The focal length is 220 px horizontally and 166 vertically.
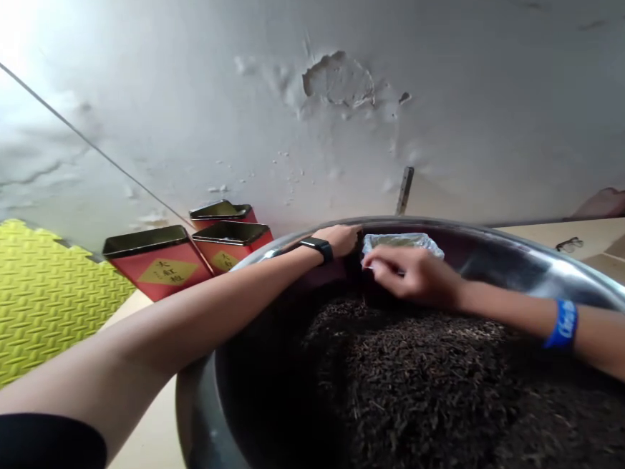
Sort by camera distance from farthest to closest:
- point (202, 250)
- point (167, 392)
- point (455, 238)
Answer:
point (202, 250) → point (455, 238) → point (167, 392)

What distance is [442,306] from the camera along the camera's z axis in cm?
20.3

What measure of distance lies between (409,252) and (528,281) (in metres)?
0.340

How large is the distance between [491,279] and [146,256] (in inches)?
27.82

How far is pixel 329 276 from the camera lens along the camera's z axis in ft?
1.804

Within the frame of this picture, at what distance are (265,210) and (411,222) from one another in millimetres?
443

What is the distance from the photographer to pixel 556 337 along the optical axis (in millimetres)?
149

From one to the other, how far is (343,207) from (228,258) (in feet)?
1.247

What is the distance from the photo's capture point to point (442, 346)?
256 millimetres

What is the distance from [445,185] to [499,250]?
0.399m

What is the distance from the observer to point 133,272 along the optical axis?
1.680ft

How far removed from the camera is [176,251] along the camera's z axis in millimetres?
514

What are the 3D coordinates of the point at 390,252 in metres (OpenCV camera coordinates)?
(0.086, 0.025, 0.233)

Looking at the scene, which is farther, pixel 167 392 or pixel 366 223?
pixel 366 223

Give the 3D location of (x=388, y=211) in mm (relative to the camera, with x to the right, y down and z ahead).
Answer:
(252, -103, 718)

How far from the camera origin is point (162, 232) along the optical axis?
0.591 metres

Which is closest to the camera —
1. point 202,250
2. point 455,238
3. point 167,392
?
point 167,392

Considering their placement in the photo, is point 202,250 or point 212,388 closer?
point 212,388

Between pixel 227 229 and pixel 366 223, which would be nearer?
pixel 366 223

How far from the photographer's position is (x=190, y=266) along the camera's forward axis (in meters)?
0.543

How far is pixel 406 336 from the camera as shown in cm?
28.8

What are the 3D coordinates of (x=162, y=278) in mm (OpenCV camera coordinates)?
(-301, 121, 533)

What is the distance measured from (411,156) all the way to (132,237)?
28.94 inches
